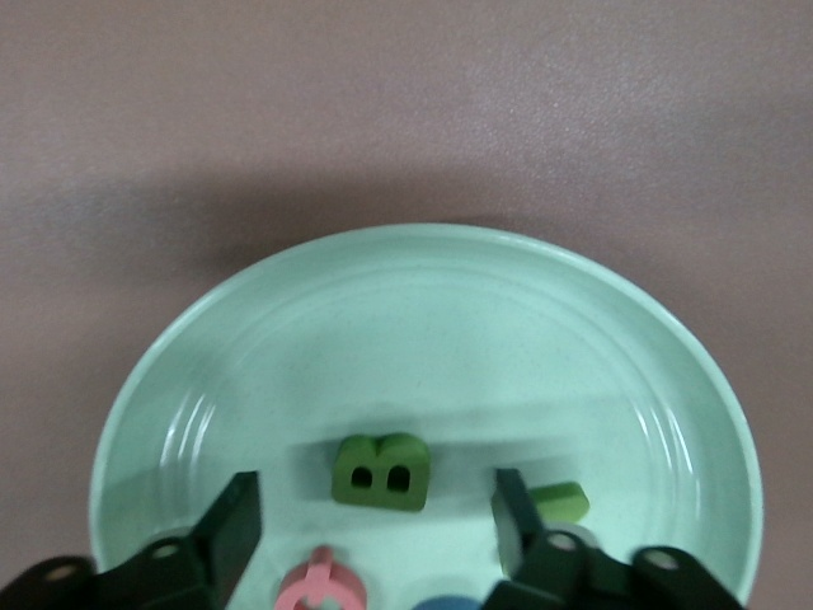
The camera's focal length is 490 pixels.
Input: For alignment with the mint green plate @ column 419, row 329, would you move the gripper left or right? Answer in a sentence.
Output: The mint green plate @ column 419, row 329 lies to the gripper's right.
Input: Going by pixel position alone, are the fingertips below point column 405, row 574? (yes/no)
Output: No.
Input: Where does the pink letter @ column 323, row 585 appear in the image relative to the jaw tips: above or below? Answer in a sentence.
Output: The pink letter @ column 323, row 585 appears below the jaw tips in the image.
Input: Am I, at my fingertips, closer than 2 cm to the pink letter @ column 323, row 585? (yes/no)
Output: No
